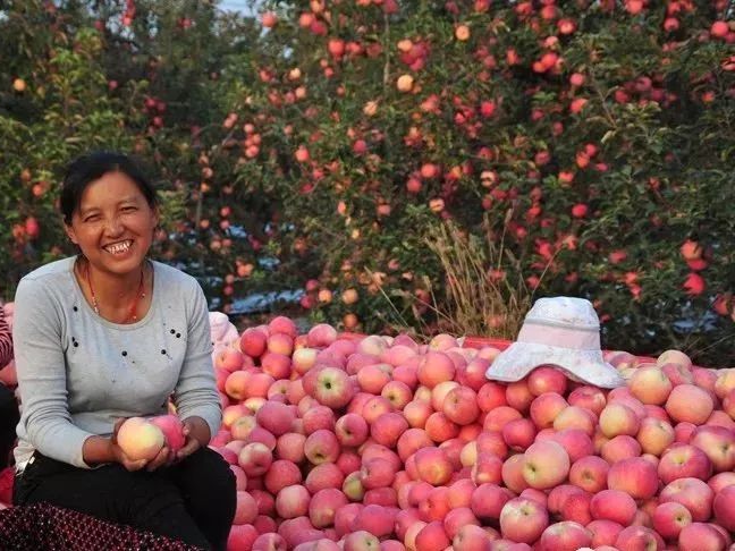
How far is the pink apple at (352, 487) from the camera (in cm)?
359.6
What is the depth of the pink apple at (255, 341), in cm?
443.9
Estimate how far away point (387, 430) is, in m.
3.689
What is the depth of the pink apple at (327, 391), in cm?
386.5
